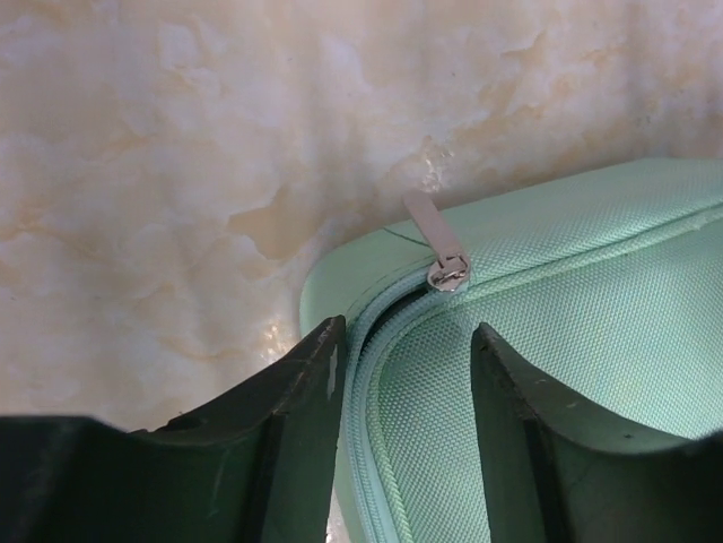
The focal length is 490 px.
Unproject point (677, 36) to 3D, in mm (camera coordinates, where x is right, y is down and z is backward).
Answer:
(176, -131, -254)

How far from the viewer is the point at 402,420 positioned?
0.15 metres

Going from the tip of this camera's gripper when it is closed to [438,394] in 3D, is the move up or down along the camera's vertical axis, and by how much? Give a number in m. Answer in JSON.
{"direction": "down", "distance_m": 0.018}

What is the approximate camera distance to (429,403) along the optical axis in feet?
0.48

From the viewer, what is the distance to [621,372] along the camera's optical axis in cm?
16.1

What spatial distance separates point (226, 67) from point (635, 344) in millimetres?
189

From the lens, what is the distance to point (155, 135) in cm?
20.1

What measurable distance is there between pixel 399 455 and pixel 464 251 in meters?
0.07

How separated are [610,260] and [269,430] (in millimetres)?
135

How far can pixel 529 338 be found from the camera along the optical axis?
0.15m

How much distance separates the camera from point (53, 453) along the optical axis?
0.04 meters

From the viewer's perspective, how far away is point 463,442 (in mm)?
150

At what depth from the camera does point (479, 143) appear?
0.775 feet

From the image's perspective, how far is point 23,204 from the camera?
0.639 feet

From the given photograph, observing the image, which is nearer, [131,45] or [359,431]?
[359,431]

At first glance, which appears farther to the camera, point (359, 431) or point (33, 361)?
point (33, 361)

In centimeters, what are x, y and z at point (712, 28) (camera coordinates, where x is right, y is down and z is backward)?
(20.1, -13.9, -25.9)

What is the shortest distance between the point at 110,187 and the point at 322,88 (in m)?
0.10

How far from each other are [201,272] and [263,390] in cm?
13.5

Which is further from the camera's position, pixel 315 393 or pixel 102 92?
pixel 102 92

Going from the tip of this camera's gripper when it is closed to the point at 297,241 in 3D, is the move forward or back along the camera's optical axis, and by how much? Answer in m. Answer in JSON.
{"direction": "forward", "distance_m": 0.075}

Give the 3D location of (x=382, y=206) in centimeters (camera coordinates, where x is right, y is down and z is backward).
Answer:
(1.0, -3.1, -23.0)

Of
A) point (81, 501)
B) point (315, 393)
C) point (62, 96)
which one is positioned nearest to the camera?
point (81, 501)

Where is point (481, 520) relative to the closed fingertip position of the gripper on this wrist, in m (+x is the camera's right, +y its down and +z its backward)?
(0.024, 0.060, -0.004)

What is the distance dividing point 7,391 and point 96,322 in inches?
1.65

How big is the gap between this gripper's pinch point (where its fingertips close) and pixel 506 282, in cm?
3.7

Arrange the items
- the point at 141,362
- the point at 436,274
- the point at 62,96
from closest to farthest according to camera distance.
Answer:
the point at 436,274 → the point at 62,96 → the point at 141,362
